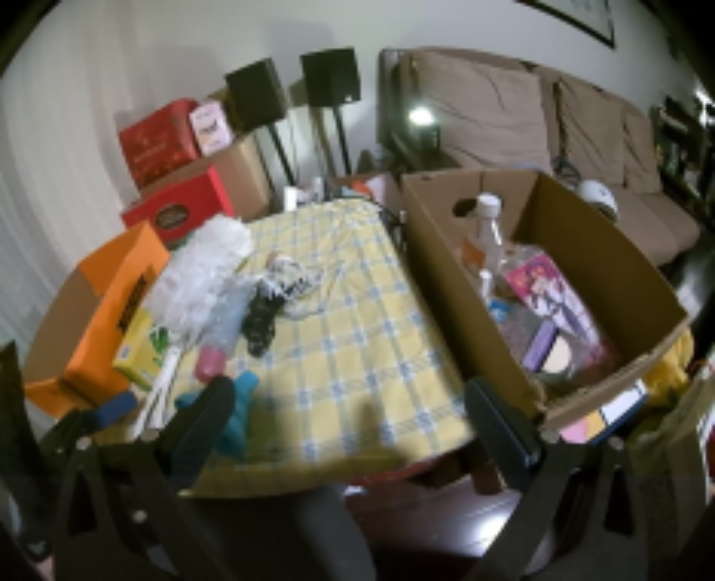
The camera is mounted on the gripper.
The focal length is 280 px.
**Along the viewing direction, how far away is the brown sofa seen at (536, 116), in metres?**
0.696 meters.

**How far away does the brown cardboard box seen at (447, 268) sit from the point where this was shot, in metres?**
0.233 meters.

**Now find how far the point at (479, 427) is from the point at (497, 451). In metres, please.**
0.015 meters.

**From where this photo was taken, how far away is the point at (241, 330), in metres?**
0.257 meters.

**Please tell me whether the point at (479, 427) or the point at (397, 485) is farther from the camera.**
The point at (397, 485).

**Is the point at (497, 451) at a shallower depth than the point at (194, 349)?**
Yes.

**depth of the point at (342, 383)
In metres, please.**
0.217 meters.

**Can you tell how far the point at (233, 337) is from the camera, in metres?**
0.244 meters.

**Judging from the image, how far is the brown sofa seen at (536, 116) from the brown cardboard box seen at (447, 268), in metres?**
1.019 meters.

